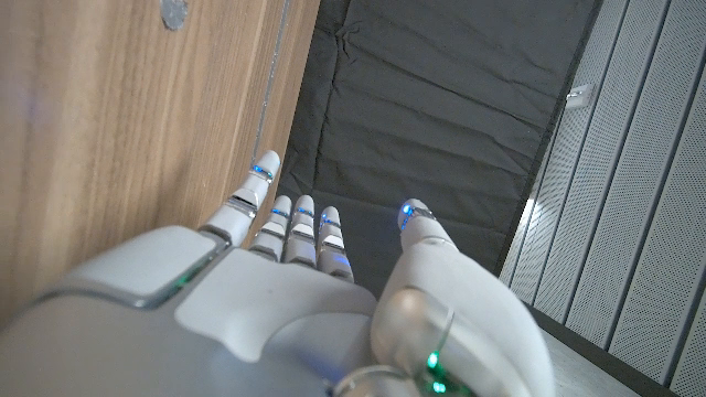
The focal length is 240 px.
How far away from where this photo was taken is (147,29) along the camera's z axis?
12.4 cm

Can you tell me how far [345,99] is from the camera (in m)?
0.697

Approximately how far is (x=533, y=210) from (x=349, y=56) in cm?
175.7

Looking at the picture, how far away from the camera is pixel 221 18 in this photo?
0.187 m

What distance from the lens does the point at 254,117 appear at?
1.029 ft

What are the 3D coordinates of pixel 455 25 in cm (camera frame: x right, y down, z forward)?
(32.3, -49.9, 73.9)

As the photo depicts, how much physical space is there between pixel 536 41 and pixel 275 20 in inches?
35.58

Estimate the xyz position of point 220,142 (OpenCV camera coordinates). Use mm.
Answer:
(-124, -55, 236)

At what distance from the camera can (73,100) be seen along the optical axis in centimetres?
9.8

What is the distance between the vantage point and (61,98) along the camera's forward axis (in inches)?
3.66

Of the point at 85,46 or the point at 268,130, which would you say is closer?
the point at 85,46

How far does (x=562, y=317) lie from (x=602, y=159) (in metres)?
0.872

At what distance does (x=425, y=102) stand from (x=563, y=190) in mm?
1427

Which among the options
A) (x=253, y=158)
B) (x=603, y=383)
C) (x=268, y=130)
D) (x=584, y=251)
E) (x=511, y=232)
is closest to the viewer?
(x=253, y=158)

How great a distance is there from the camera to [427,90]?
0.756m

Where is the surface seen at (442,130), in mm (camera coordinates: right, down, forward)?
(306, -221, 791)

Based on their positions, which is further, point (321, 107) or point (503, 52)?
point (503, 52)

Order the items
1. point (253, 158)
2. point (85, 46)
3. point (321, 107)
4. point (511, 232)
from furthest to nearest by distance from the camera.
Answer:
point (511, 232) → point (321, 107) → point (253, 158) → point (85, 46)

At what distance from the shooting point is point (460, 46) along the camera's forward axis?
0.754m

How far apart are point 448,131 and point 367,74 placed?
312mm

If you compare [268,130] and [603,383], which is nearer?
[268,130]

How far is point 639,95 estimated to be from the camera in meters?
1.303

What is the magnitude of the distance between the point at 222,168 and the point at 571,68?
1.139 m
